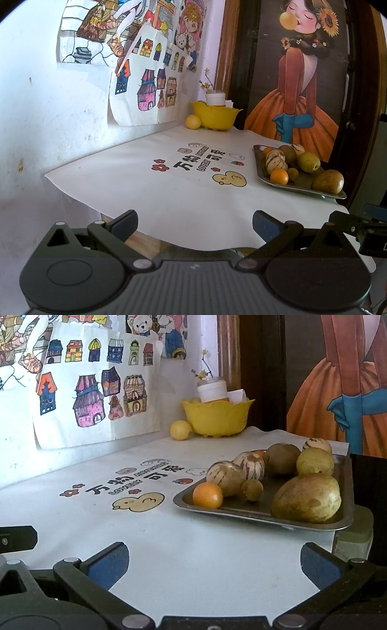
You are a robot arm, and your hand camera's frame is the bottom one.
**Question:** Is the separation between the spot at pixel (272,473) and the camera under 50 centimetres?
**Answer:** Yes.

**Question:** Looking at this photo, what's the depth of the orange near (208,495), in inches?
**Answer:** Approximately 11.6 inches.

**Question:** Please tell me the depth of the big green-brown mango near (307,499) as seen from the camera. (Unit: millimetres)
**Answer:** Approximately 228 millimetres.

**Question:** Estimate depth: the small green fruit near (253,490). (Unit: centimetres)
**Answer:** Approximately 31.4 centimetres.

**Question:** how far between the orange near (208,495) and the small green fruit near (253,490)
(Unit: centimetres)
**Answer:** Approximately 5.8 centimetres.

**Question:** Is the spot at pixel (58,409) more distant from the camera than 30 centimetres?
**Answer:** Yes.

